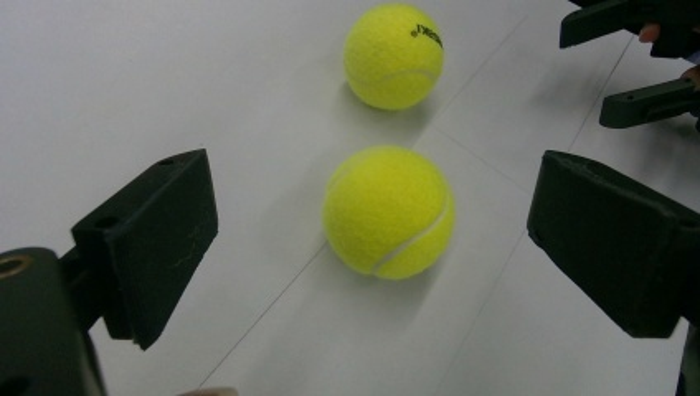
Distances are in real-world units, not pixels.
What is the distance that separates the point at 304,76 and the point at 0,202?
0.19 m

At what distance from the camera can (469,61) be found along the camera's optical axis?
303 mm

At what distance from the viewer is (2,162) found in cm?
20.0

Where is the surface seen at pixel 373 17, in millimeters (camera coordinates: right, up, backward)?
(14, 109, -215)

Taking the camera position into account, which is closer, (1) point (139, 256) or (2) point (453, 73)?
(1) point (139, 256)

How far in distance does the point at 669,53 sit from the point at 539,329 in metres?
0.22

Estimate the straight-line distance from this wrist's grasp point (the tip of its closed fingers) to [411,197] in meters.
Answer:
0.05

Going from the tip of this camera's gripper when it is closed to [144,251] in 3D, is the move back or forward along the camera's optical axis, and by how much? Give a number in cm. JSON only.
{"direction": "back", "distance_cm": 4.0}

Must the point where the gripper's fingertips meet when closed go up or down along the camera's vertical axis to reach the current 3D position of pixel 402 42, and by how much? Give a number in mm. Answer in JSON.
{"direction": "up", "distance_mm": 87}

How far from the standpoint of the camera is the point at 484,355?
0.627 feet

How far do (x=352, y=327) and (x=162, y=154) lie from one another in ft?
0.50

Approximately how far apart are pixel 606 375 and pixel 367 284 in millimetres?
141

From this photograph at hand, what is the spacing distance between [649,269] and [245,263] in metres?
0.17

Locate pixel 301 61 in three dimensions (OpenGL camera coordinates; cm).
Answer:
(-3.7, 10.4, -27.1)

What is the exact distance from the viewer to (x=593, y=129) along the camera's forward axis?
287 mm

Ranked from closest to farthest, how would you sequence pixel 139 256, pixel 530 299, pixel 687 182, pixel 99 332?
pixel 139 256 < pixel 99 332 < pixel 530 299 < pixel 687 182

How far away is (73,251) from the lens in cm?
6.6

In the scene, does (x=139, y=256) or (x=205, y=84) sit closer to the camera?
(x=139, y=256)

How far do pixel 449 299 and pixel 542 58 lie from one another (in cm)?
24.7

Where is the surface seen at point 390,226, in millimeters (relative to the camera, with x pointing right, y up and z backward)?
(17, -12, -154)

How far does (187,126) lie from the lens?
229 millimetres

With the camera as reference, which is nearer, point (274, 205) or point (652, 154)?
point (274, 205)

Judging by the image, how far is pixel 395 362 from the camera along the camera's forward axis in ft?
0.60

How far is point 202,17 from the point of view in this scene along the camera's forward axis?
279 millimetres

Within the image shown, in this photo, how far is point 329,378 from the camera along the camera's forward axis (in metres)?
0.17

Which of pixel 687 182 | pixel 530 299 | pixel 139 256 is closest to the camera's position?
pixel 139 256

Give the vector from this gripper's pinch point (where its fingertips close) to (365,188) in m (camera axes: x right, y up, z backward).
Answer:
(0.002, -0.001, -0.050)
